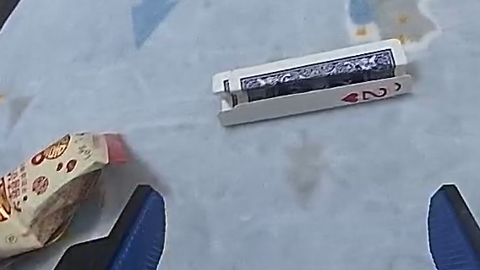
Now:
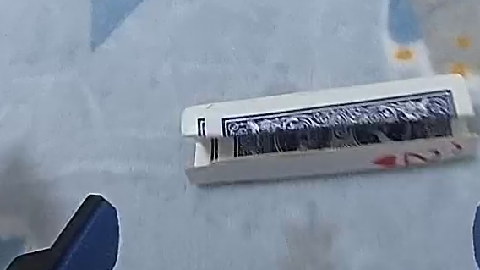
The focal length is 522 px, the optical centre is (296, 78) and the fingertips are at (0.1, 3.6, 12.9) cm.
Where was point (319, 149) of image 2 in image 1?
[306, 91]
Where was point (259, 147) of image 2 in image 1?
[265, 95]
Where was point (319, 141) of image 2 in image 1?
[305, 87]
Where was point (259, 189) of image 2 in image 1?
[267, 124]
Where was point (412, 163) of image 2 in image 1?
[369, 99]
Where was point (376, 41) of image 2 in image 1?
[342, 23]
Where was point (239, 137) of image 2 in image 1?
[252, 90]
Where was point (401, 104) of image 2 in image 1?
[358, 60]
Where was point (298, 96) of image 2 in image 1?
[290, 60]
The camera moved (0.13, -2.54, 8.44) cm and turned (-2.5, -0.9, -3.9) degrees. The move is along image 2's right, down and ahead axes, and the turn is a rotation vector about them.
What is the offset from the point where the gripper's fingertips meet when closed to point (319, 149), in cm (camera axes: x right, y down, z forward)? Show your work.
In image 1: (306, 91)
Lens distortion: small
With the camera's turn undone = (306, 91) rotated by (2.5, 0.9, 3.9) degrees = (314, 69)
Disparity in y = 69 - 149 = -80 px
Pixels from centre = 69 - 78 = -9 px
Depth = (focal length * move down - pixels from centre * move ahead) / disparity = (522 * (-2.54) - (-9) * 8.44) / (-80) = (-1325.88 - (-75.96)) / (-80) = -1249.92 / (-80) = 15.6 cm
Right of the camera = (x - centre x) * depth / focal length = (319 - 296) * 15.6 / 522 = 0.7 cm
Down from the camera = (y - centre y) * depth / focal length = (149 - 78) * 15.6 / 522 = 2.1 cm
Offset = (right, down, depth) - fingertips = (0.7, 2.1, 15.6) - (0.1, 3.6, 12.9) = (0.6, -1.5, 2.7) cm
Would the fingertips close on that exact spot? no
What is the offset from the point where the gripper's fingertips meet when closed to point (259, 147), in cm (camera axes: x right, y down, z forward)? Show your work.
In image 1: (265, 95)
Lens distortion: small
With the camera's turn undone = (265, 95) rotated by (2.5, 0.9, 3.9) degrees = (273, 70)
Disparity in y = 70 - 147 = -77 px
Pixels from centre = 70 - 78 = -8 px
Depth = (focal length * move down - pixels from centre * move ahead) / disparity = (522 * (-2.54) - (-8) * 8.44) / (-77) = (-1325.88 - (-67.52)) / (-77) = -1258.36 / (-77) = 16.3 cm
Right of the camera = (x - centre x) * depth / focal length = (259 - 296) * 16.3 / 522 = -1.2 cm
Down from the camera = (y - centre y) * depth / focal length = (147 - 78) * 16.3 / 522 = 2.2 cm
Offset = (right, down, depth) - fingertips = (-1.2, 2.2, 16.3) - (0.1, 3.6, 12.9) = (-1.3, -1.4, 3.4) cm
Would the fingertips close on that exact spot? no
